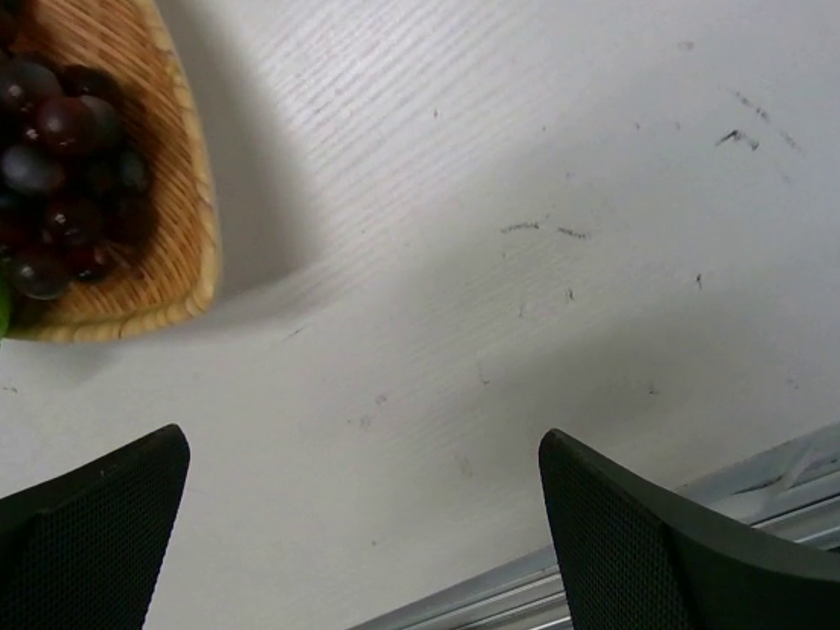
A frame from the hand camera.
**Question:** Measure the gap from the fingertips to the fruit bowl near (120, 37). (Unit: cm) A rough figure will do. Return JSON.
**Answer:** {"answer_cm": 21}

